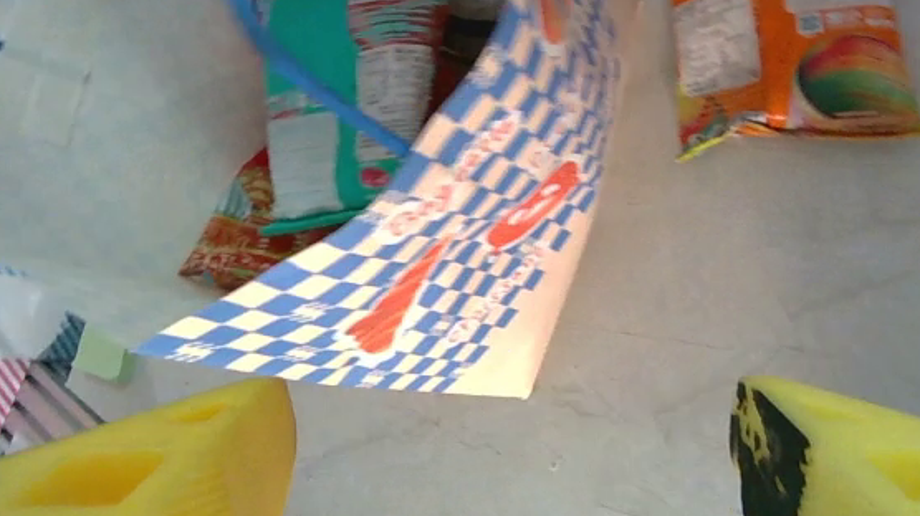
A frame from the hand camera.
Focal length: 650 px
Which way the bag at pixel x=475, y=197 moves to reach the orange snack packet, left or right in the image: right.
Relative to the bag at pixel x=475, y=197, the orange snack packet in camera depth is farther.
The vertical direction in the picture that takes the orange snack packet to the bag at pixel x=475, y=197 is down.
